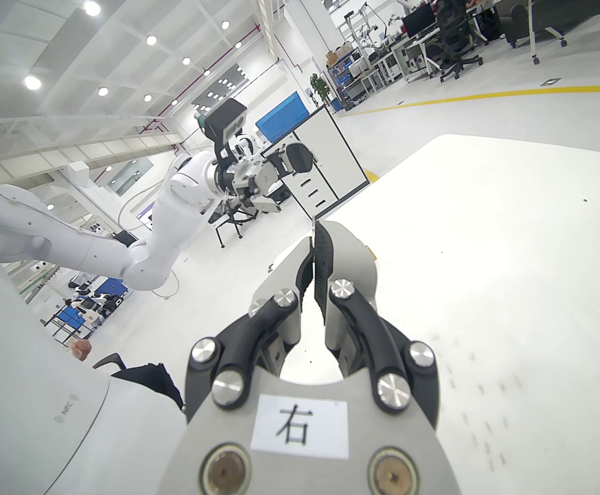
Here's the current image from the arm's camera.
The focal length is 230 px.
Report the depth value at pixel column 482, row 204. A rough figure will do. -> Around 1 foot
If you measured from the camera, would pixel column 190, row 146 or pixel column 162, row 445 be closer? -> Pixel column 162, row 445
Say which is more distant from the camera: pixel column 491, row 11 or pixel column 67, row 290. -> Pixel column 67, row 290
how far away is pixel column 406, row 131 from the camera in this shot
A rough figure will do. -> Around 9 feet
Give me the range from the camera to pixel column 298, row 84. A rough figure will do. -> Around 21 feet
